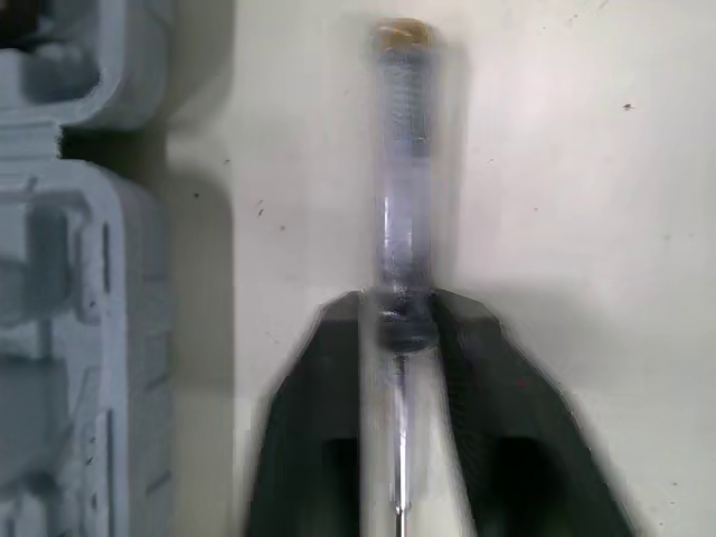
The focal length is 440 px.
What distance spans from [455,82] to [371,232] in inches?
1.44

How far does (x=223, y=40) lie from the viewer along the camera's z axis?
3.91 inches

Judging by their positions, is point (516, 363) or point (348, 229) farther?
point (348, 229)

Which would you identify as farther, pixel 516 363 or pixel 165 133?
pixel 165 133

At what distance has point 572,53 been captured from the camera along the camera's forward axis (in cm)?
8.8

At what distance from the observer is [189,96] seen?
0.102 m

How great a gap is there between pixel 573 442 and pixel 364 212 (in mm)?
60

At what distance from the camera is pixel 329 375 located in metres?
0.071

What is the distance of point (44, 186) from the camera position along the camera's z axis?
9.5 cm

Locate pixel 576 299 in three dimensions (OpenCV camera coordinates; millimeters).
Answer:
(46, 6, 92)

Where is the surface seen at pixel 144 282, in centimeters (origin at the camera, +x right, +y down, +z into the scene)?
(-5.0, 0.3, 10.0)

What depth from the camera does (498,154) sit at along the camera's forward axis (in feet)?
0.304

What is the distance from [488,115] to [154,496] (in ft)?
0.390

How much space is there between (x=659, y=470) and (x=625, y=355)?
0.026m

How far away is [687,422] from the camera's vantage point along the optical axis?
89 mm

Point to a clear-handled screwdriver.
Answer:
[404,168]

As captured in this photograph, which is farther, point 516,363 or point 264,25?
point 264,25

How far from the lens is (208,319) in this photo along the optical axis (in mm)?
106
